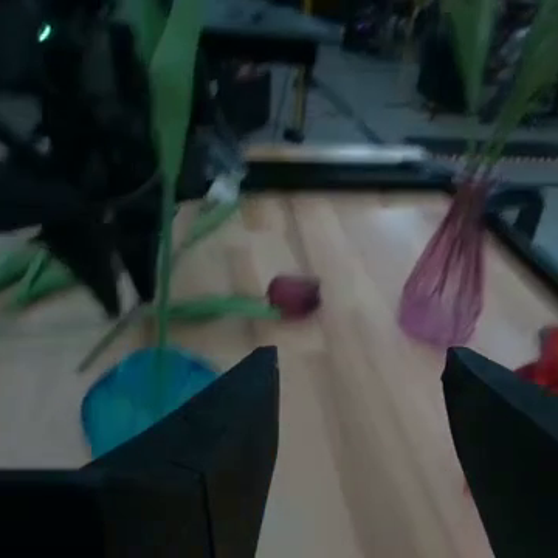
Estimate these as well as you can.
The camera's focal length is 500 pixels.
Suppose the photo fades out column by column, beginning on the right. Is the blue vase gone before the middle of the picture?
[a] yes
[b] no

[b]

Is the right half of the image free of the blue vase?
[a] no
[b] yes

[b]

